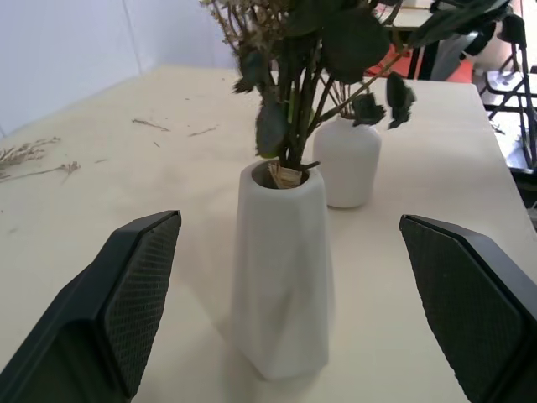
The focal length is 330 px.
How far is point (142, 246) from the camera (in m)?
0.07
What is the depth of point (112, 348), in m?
0.06
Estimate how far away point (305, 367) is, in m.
0.21
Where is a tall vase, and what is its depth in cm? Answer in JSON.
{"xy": [281, 269], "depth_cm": 17.8}
